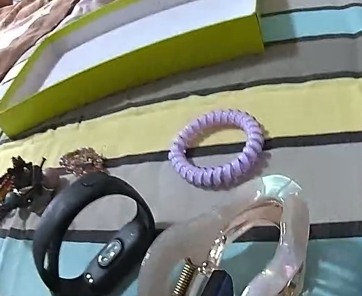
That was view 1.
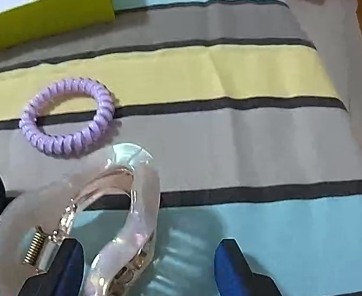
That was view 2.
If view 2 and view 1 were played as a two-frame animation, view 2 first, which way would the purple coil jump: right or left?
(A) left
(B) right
(B)
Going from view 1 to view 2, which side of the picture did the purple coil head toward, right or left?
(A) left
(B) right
(A)
